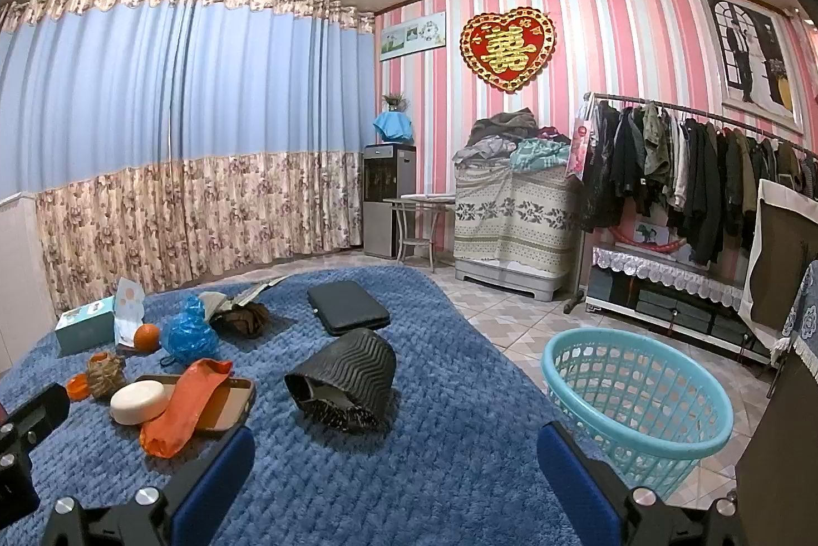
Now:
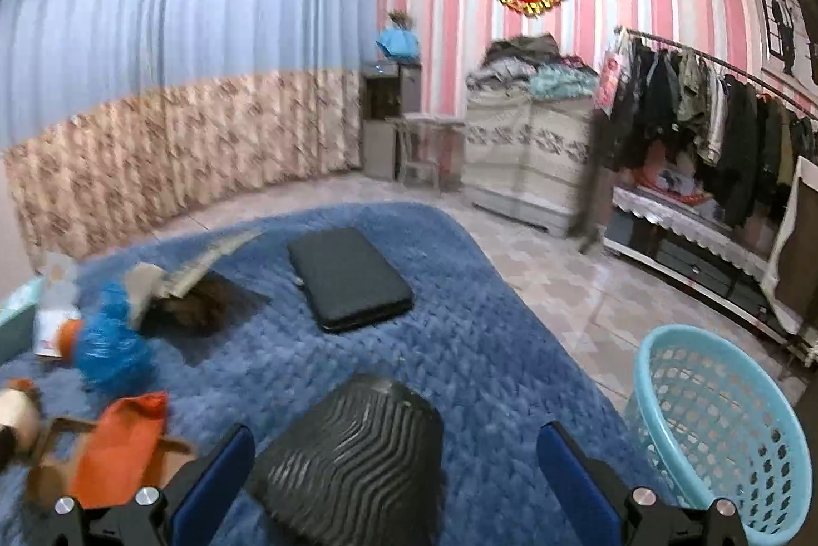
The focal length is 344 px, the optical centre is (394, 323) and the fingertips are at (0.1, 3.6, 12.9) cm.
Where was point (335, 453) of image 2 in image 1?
[340, 354]
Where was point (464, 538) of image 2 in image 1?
[410, 421]
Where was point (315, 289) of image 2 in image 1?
[326, 312]
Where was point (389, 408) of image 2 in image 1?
[369, 340]
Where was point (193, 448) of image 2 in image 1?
[252, 382]
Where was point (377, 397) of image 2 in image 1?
[363, 336]
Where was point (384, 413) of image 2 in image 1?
[367, 341]
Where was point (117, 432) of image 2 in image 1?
[199, 375]
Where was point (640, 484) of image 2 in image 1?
[535, 407]
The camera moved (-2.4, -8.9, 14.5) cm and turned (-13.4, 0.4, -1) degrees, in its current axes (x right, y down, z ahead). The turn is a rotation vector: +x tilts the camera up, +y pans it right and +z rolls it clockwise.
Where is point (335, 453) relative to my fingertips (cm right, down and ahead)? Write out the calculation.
Same point in image 1: (340, 354)
Lens distortion: small
Corrected for the turn = (340, 354) rotated by (13.4, -0.4, 1) degrees = (337, 272)
Disparity in y = 272 − 453 = -181 px
Pixels from centre = 272 − 323 = -51 px
Depth = (focal length × move down − pixels from centre × move ahead) ÷ disparity = (344 × (-8.9) − (-51) × 14.5) ÷ (-181) = (-3061.6 − (-739.5)) ÷ (-181) = -2322.1 ÷ (-181) = 12.8 cm
Right of the camera ≈ -2.4 cm
Down from the camera ≈ 5.1 cm
From the fingertips = (right, down, depth) − fingertips = (-2.4, 5.1, 12.8) − (0.1, 3.6, 12.9) = (-2.5, 1.5, -0.1) cm
Between the fingers? maybe
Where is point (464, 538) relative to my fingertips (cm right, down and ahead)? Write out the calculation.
Same point in image 1: (410, 421)
Lens distortion: too large to triangulate
Estimated depth ≈ 14.0 cm
Right of the camera ≈ 3.4 cm
Down from the camera ≈ 10.4 cm
From the fingertips = (right, down, depth) − fingertips = (3.4, 10.4, 14.0) − (0.1, 3.6, 12.9) = (3.3, 6.8, 1.1) cm
Between the fingers? no
